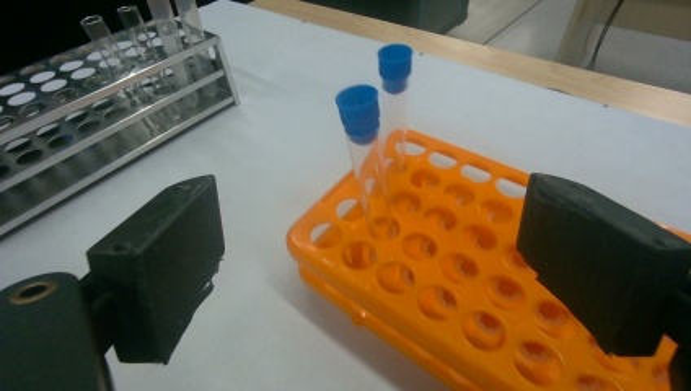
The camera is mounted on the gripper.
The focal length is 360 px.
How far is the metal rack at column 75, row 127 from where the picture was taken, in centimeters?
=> Approximately 28.7 cm.
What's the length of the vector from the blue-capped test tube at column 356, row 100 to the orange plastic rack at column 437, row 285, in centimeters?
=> ~9.4 cm
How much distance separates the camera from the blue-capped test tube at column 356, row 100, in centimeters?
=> I'd say 13.7 cm.
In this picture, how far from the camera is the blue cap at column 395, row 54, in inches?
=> 6.5 in.
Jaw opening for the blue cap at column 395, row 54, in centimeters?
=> I'd put it at 1.4 cm.
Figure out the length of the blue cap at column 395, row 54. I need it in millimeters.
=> Roughly 22 mm at its longest.
